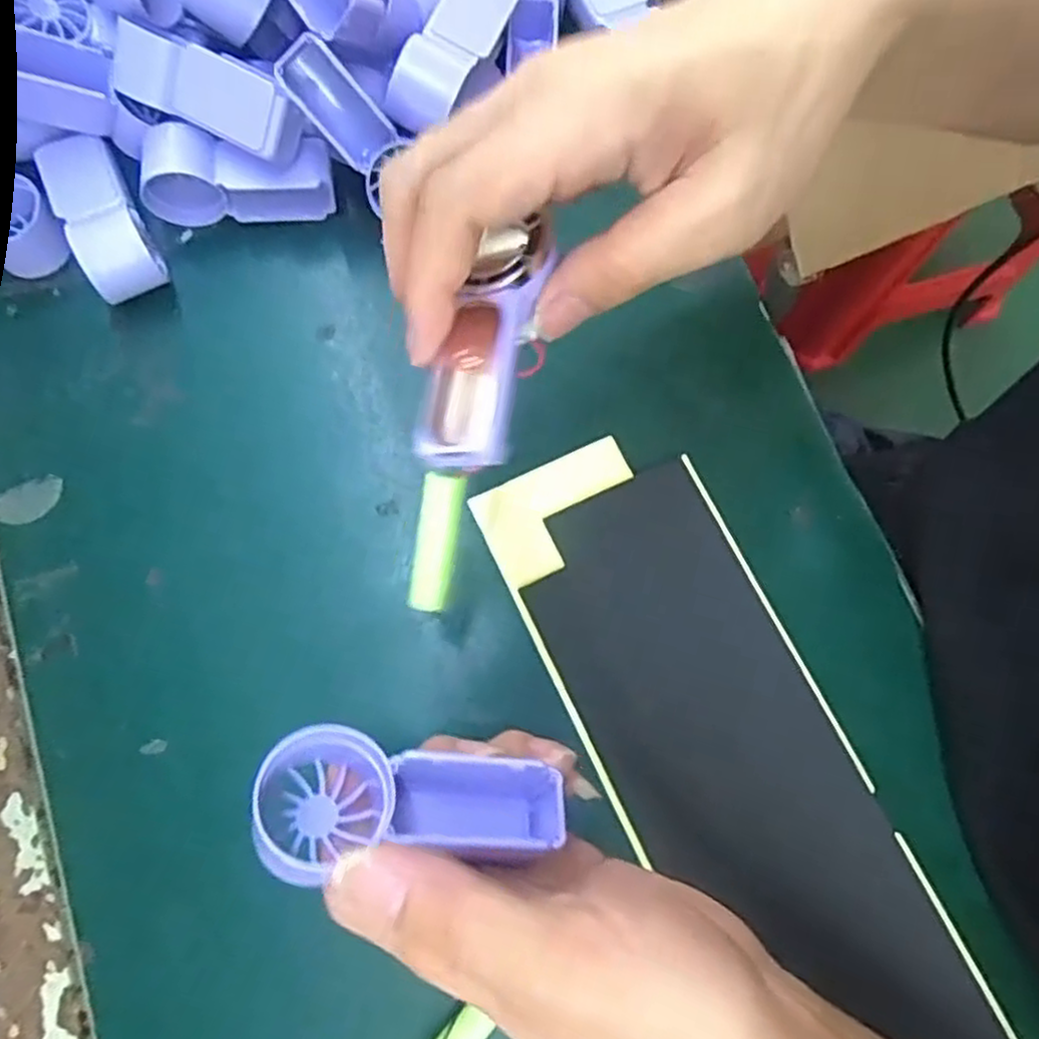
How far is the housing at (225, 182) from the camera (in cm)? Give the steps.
Opposite edges: (140, 169), (334, 192)
True span: about 9.9 cm
Span in pixels = sqrt((334 - 140)^2 + (192 - 169)^2) = 195 px
Focal length: about 740 px
Distance from the camera = focal length * true span / span in pixels = 740 * 9.9 / 195 = 37.6 cm
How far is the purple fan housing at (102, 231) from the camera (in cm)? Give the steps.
Opposite edges: (60, 139), (137, 296)
True span: about 8.8 cm
Span in pixels = sqrt((137 - 60)^2 + (296 - 139)^2) = 175 px
Distance from the camera = focal length * true span / span in pixels = 740 * 8.8 / 175 = 37.2 cm
